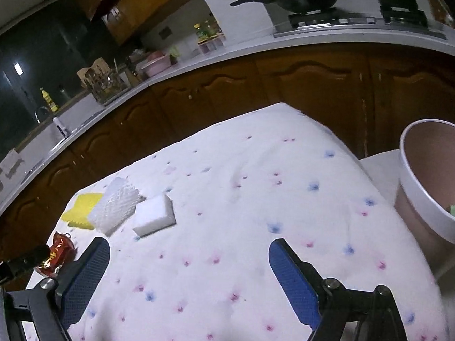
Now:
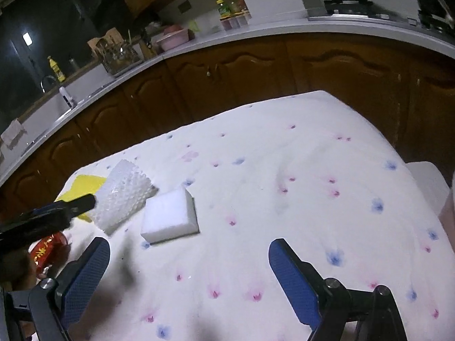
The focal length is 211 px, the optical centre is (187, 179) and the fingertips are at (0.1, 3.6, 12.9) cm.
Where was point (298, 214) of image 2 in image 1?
[248, 201]
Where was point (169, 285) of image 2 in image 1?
[154, 263]
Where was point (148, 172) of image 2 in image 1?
[137, 185]
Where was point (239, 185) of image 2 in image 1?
[205, 187]
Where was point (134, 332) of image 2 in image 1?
[128, 300]
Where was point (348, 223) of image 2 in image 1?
[288, 202]
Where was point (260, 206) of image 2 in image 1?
[220, 200]
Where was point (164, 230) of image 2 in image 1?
[149, 224]
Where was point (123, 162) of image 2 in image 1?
[117, 179]
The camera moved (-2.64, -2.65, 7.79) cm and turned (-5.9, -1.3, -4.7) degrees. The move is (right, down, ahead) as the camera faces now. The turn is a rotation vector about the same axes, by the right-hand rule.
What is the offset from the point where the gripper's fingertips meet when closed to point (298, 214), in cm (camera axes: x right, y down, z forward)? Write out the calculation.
In image 1: (248, 201)
Lens distortion: too large to triangulate
Estimated depth ≈ 18.3 cm
Right of the camera ≈ 10.9 cm
Down from the camera ≈ 3.4 cm
From the fingertips = (right, down, depth) − fingertips = (10.9, 3.4, 18.3) − (0.1, 3.6, 12.9) = (10.8, -0.2, 5.4) cm
Between the fingers? no
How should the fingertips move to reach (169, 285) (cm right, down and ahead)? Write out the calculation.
In image 1: (154, 263)
Lens distortion: too large to triangulate
Estimated depth ≈ 18.6 cm
Right of the camera ≈ -1.8 cm
Down from the camera ≈ 10.3 cm
From the fingertips = (right, down, depth) − fingertips = (-1.8, 10.3, 18.6) − (0.1, 3.6, 12.9) = (-1.9, 6.7, 5.7) cm
Between the fingers? no
